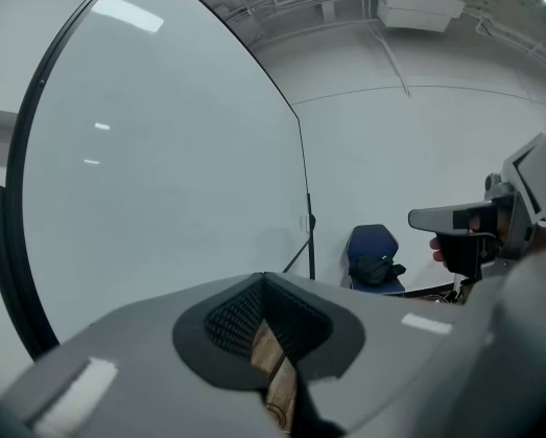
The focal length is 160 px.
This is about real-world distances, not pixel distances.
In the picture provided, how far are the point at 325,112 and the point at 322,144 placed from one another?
1.168ft

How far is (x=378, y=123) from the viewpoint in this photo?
1.210 metres

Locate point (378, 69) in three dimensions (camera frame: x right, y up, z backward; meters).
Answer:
(1.174, 1.551, -1.064)

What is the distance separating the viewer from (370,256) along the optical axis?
48.02 inches

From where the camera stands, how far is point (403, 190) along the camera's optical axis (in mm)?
1247

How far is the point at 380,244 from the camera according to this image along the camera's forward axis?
1.249 meters

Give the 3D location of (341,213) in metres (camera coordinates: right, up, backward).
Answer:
(0.668, 0.041, -1.468)

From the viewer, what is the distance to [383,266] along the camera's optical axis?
3.584 ft

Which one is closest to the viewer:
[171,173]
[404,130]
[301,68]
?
[171,173]

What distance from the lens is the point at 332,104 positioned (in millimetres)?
1308

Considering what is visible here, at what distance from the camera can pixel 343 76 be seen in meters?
1.203

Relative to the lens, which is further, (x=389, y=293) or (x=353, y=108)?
(x=353, y=108)

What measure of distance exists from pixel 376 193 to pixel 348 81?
1.224 meters

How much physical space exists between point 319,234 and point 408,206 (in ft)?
3.005

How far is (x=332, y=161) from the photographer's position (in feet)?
4.649

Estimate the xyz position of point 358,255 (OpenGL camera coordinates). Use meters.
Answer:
(0.742, -0.331, -1.290)

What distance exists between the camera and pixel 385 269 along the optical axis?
1.074 metres

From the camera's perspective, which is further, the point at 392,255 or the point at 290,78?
the point at 290,78

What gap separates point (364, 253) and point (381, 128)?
1196 millimetres

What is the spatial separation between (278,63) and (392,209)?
6.820 ft

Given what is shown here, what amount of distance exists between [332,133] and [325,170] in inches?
15.39

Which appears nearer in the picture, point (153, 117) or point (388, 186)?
point (153, 117)

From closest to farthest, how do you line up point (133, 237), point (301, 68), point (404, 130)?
point (133, 237)
point (404, 130)
point (301, 68)
